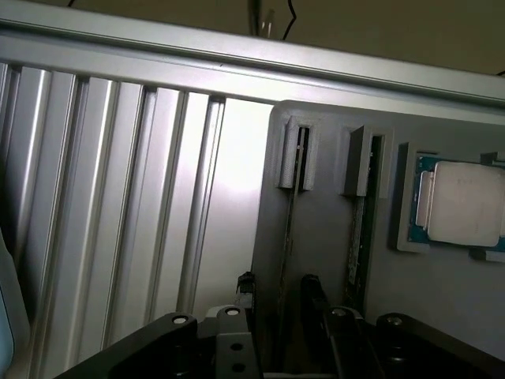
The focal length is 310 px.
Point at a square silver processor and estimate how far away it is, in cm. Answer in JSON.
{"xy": [461, 195], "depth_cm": 16.0}
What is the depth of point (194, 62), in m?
0.183
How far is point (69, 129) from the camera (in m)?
0.181
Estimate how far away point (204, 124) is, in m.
0.181
